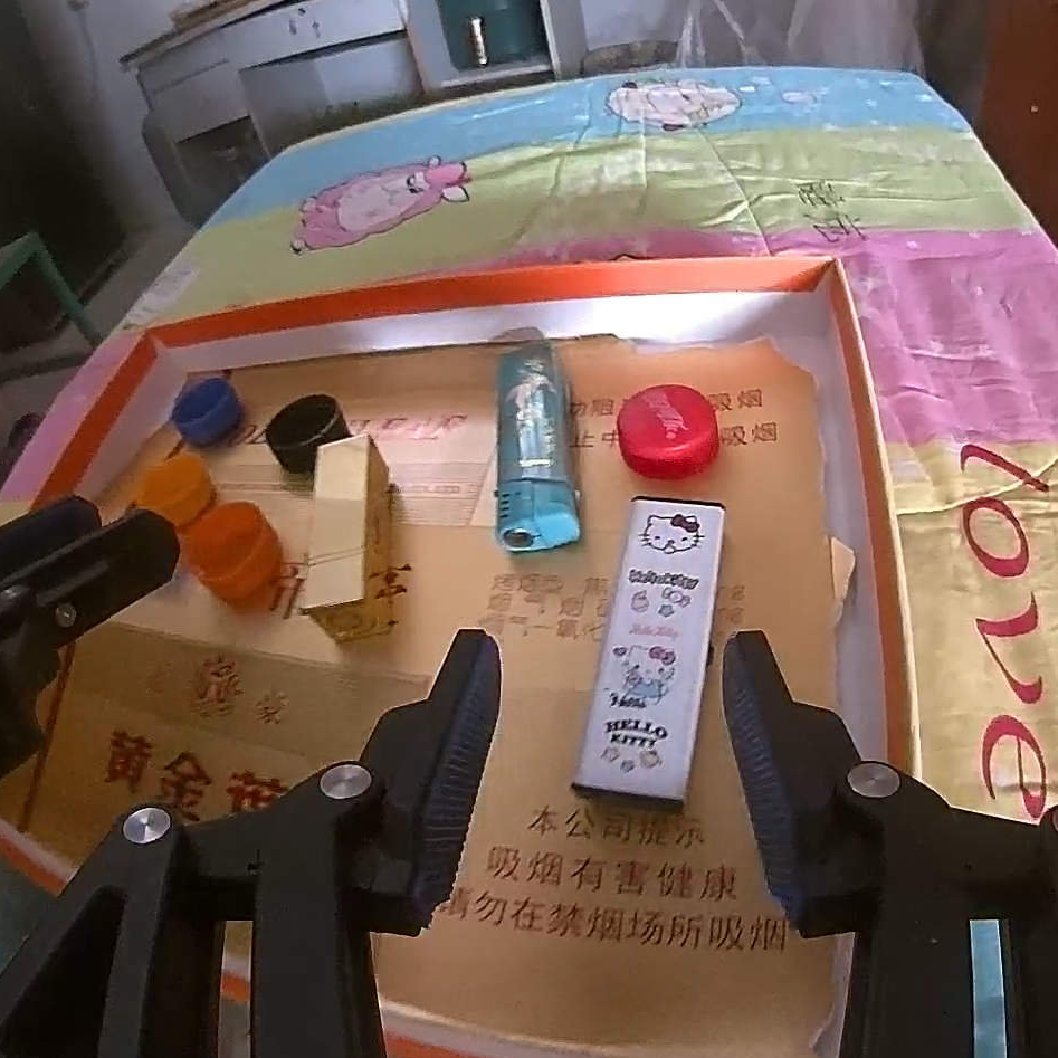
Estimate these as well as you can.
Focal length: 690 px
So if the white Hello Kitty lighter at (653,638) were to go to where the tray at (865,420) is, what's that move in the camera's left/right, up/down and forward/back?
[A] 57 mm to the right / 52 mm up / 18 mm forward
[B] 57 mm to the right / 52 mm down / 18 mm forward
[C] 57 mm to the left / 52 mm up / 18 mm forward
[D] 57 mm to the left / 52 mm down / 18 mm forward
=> A
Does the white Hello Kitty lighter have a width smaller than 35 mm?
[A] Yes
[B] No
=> A
